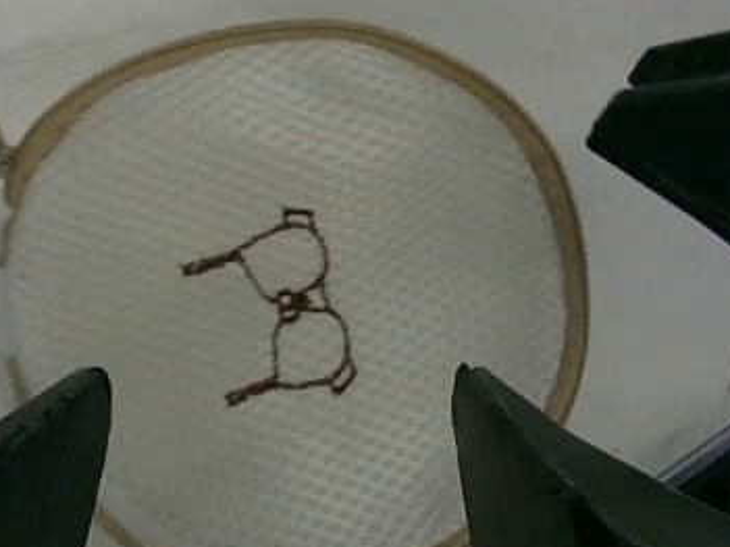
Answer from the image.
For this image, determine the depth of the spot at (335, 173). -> I'd say 22.0 cm.
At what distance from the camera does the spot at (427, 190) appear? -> Roughly 22.5 cm from the viewpoint.
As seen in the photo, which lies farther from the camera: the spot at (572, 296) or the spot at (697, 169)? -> The spot at (572, 296) is further away.
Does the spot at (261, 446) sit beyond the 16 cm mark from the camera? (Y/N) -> Y
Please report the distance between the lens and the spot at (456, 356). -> About 23.1 cm from the camera.
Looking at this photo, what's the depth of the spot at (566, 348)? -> Its depth is about 23.4 cm.
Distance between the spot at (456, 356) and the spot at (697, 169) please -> I get 8.9 cm.
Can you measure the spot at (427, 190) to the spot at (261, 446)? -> That's roughly 8.6 cm.
